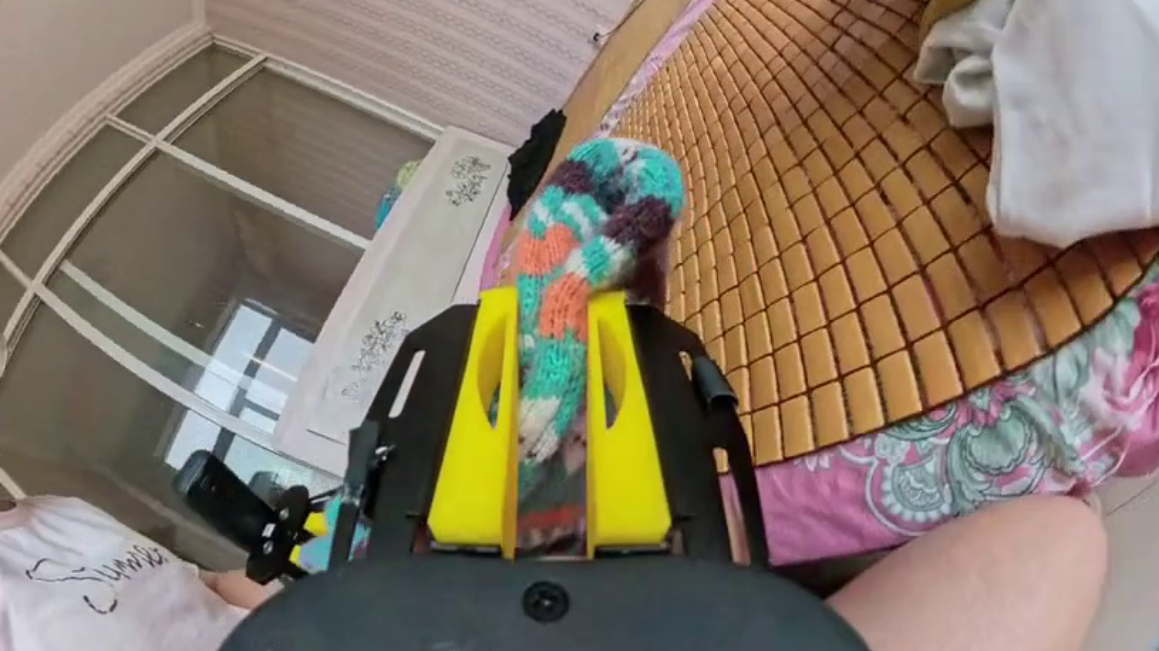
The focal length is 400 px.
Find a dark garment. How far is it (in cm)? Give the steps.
Location: (529, 162)
Edges: (507, 197), (562, 111)
Apparent size = √((562 − 507)² + (197 − 111)²) = 102 px
True size ≈ 47.7 cm
Distance = focal length × true size ÷ apparent size = 400 × 47.7 ÷ 102 = 187.1 cm
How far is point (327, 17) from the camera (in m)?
1.754
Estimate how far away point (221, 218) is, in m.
1.534
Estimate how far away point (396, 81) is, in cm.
204.5
